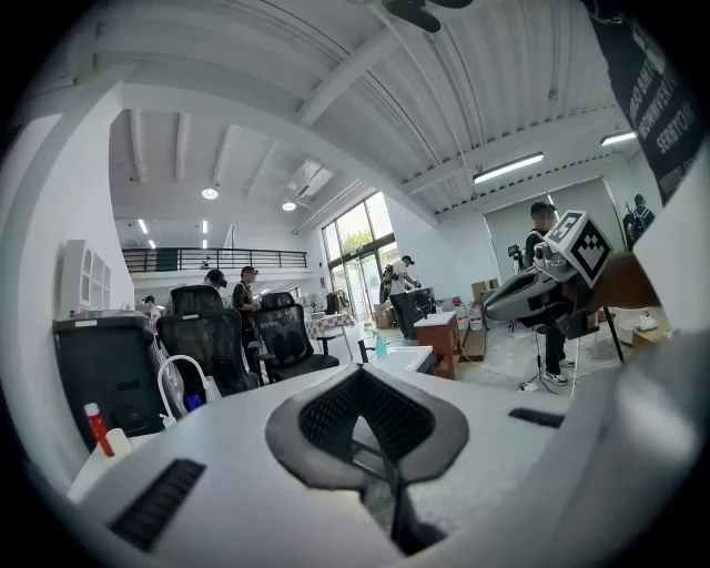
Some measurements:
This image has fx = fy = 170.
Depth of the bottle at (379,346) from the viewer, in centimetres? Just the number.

122.2

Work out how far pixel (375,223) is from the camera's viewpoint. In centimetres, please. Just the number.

562.1

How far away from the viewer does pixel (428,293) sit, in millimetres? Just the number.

3649

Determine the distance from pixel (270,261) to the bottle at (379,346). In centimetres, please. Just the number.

663.1

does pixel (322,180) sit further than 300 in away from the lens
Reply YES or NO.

NO

